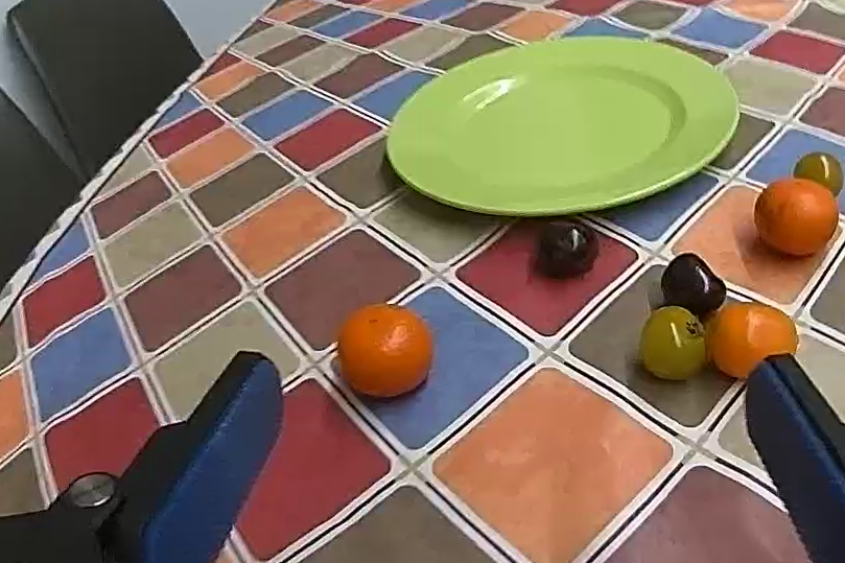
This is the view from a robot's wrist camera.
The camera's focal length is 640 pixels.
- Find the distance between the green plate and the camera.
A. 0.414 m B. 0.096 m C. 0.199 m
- A.
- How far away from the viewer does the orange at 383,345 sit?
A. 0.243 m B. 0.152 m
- A.
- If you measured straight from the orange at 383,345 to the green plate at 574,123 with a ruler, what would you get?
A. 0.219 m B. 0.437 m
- A.
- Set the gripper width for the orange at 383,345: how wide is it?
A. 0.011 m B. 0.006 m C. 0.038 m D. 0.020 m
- C.
